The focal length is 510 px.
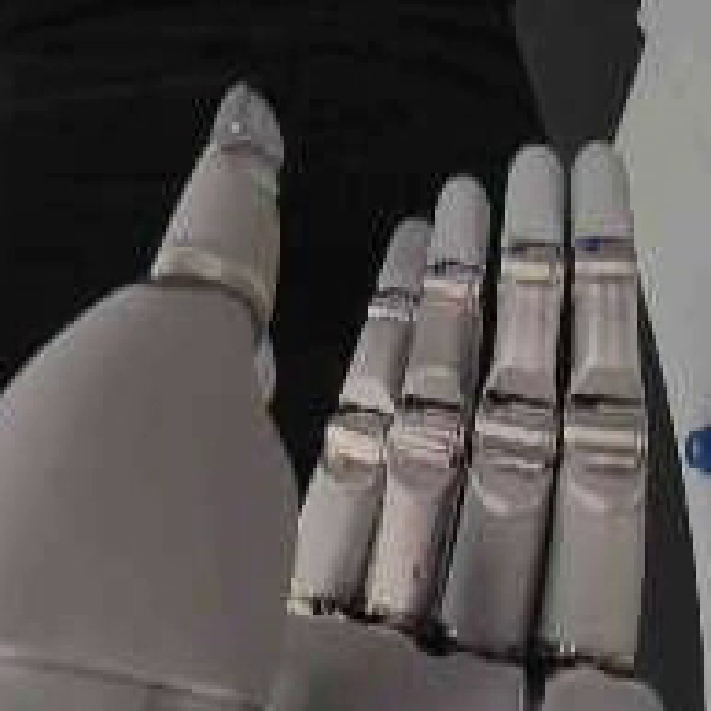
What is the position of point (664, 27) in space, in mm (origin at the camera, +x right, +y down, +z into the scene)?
(218, -170, 284)

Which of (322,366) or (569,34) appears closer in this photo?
(569,34)

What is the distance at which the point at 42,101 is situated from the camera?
42.76 inches

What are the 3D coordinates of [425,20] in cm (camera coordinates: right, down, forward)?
(18.7, -63.3, 109.6)

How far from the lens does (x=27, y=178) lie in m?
0.969

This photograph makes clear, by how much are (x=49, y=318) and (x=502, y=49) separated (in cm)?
106.6

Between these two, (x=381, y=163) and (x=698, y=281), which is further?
(x=381, y=163)

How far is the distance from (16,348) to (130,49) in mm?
739

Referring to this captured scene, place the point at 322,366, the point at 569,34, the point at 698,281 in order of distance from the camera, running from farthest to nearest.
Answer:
the point at 322,366, the point at 569,34, the point at 698,281

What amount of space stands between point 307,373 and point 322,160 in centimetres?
36.5

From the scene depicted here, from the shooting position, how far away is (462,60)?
1032 mm

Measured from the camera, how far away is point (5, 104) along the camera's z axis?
1.102 m

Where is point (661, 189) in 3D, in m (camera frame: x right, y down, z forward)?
(0.218, -0.088, 0.315)

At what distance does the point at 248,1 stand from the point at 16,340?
906 millimetres

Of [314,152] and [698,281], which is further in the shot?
[314,152]

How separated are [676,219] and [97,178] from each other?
1031 mm

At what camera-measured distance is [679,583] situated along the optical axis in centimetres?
28.1

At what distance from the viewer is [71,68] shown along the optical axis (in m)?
1.131

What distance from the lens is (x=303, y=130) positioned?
3.168ft

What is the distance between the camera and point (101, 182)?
37.16 inches

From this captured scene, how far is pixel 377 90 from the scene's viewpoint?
3.285ft

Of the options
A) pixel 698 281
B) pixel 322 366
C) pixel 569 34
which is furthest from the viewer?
pixel 322 366

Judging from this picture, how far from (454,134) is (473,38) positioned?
0.277 metres
